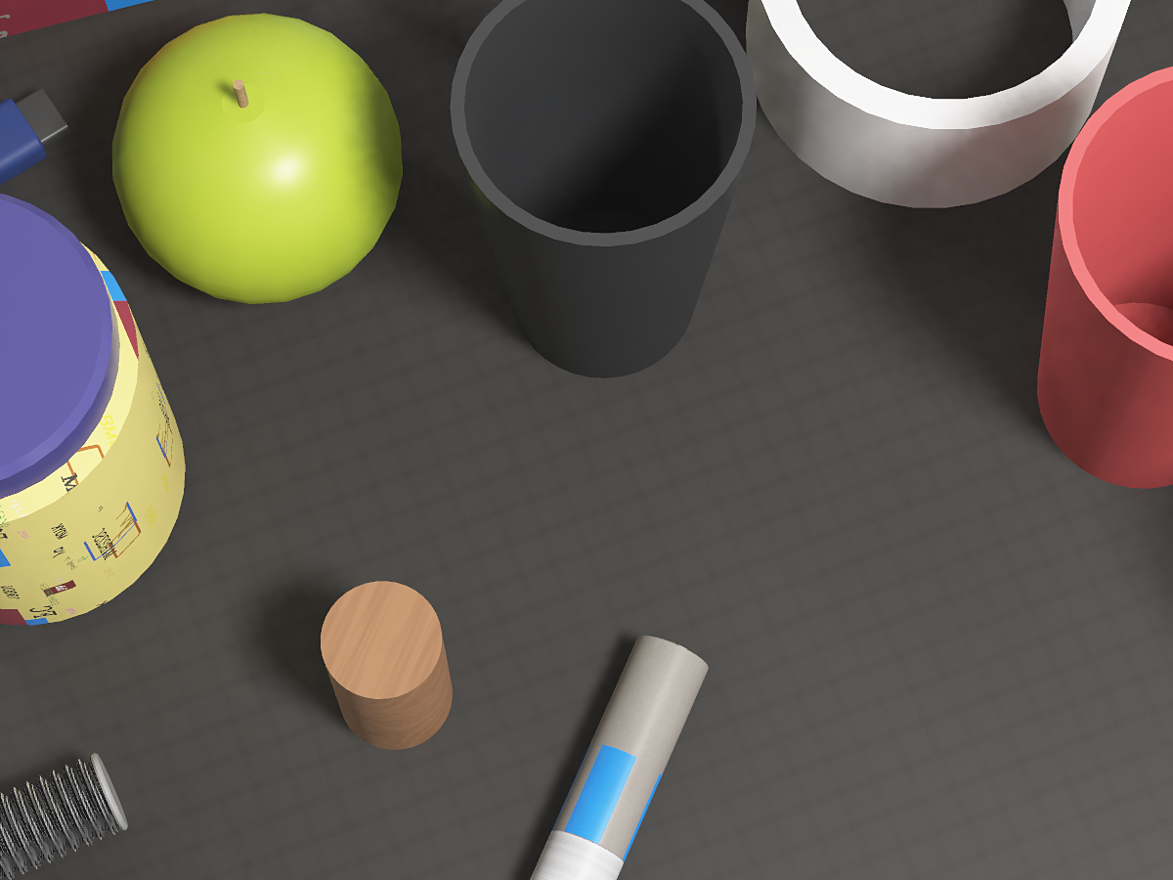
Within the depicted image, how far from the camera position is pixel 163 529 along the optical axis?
73.5 cm

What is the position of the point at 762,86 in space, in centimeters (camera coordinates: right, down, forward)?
(4.4, -8.8, 77.3)

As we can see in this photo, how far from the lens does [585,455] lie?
0.75 meters

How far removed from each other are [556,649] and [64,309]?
0.507 feet

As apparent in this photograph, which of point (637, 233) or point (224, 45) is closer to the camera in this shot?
point (637, 233)

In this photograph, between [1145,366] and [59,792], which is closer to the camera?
[1145,366]

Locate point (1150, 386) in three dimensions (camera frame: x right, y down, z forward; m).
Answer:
(0.121, -0.011, 0.664)

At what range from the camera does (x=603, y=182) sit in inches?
29.80

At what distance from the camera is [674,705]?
71.8cm

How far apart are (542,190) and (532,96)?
0.148 ft

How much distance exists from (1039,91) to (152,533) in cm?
23.4

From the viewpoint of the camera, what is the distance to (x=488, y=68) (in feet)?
2.23

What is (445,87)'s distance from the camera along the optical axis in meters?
0.79

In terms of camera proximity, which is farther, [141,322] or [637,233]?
[141,322]

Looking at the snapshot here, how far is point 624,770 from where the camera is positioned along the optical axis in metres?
0.71

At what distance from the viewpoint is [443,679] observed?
2.313 feet

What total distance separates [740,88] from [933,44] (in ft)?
0.45

